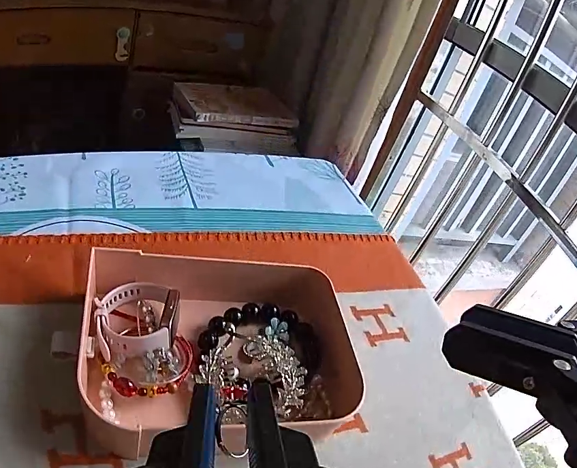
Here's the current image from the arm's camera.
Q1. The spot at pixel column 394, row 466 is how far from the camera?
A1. 26.4 centimeters.

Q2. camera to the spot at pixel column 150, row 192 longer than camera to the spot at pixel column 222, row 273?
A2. Yep.

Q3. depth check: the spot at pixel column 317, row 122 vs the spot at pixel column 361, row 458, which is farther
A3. The spot at pixel column 317, row 122.

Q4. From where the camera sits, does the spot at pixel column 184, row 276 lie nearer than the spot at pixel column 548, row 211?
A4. Yep.

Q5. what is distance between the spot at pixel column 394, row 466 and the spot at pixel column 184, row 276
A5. 21.0 centimeters.

